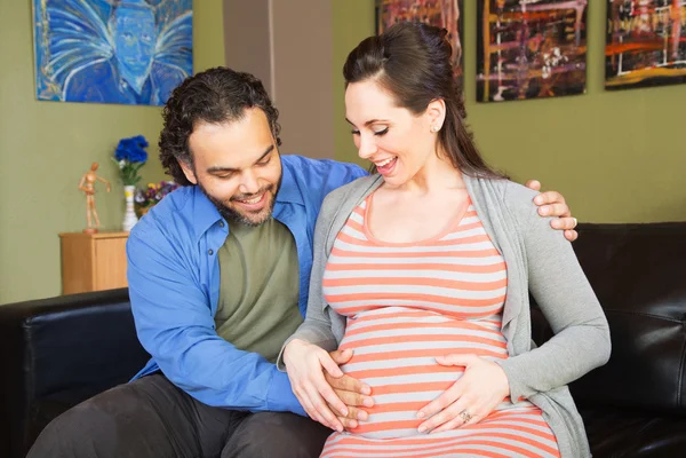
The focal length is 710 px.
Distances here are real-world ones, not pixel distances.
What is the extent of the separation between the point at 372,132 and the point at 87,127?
12.8 feet

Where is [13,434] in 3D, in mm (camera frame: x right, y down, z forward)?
(-980, 609, 2094)

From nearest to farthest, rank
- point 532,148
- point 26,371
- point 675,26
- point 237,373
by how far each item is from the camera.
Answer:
point 237,373
point 26,371
point 675,26
point 532,148

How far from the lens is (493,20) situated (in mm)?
4254

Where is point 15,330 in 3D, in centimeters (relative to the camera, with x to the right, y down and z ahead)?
(-96, 30, 208)

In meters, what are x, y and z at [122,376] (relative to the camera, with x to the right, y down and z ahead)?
(-0.72, 0.48, 2.30)

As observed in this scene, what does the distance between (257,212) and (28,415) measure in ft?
3.13

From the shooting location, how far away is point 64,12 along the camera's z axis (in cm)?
473

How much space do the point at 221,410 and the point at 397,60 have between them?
37.2 inches

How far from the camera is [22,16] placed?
4594mm

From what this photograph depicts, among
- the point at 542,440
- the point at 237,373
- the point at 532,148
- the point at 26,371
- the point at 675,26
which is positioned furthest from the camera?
the point at 532,148

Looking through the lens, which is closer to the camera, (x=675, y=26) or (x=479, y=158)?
(x=479, y=158)

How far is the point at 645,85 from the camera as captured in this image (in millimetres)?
3691

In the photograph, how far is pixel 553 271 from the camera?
1.43 meters

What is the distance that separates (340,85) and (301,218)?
3.36 meters

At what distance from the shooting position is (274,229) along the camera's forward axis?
75.7 inches

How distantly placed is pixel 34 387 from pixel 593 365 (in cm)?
158

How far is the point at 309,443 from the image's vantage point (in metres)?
1.50

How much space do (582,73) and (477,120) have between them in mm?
725

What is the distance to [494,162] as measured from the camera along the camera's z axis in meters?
4.36

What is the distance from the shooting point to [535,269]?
4.75 feet

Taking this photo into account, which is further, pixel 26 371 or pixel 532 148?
pixel 532 148
